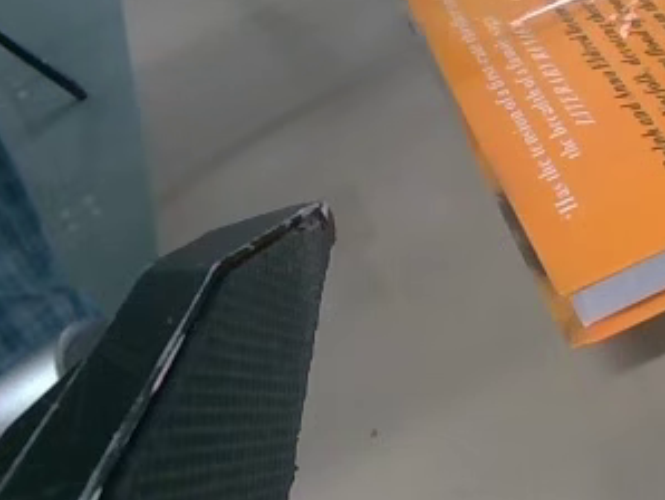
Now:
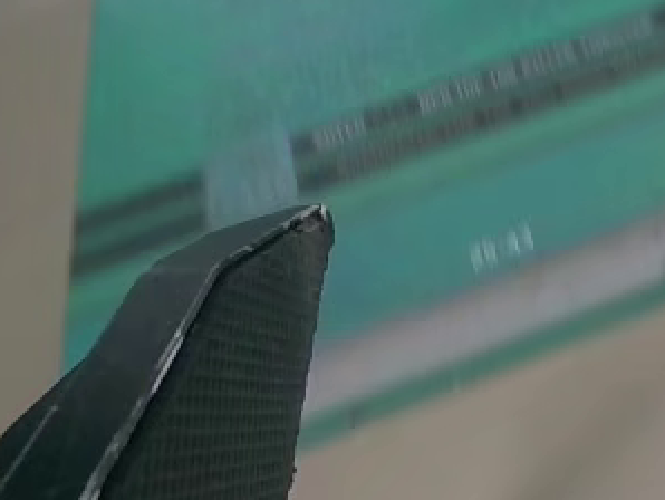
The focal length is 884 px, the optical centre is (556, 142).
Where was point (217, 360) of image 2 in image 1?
on the gripper
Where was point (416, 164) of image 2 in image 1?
out of view
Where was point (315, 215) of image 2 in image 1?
on the gripper
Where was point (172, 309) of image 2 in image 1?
on the gripper
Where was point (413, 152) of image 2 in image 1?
out of view
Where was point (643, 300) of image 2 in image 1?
out of view
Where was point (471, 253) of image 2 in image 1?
out of view
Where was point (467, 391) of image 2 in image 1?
out of view
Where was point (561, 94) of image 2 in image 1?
out of view
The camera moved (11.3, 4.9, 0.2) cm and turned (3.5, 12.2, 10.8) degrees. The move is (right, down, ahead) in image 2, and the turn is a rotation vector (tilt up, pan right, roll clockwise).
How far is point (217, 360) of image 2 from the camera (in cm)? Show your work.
Match in image 1: it moves with the camera, so can't triangulate
Depth ≈ 7.0 cm
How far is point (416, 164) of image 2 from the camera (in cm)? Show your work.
Match in image 1: out of view, so can't triangulate
Depth ≈ 19.4 cm
